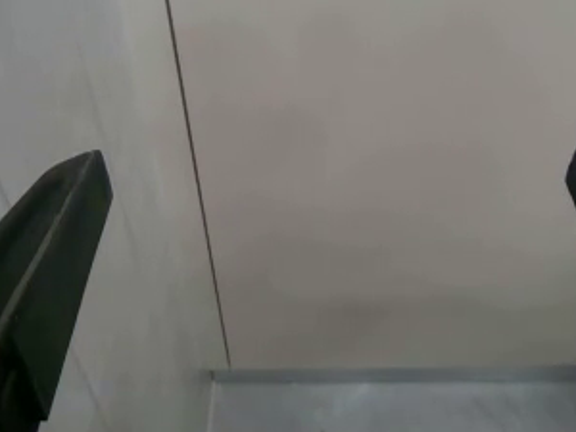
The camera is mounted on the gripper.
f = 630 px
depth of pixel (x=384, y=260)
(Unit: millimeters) 599
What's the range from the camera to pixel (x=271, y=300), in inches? 25.1
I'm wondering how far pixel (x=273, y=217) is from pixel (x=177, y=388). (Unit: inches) 7.6
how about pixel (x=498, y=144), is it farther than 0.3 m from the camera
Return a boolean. True
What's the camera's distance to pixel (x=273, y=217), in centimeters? 55.7
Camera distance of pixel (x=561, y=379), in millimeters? 808
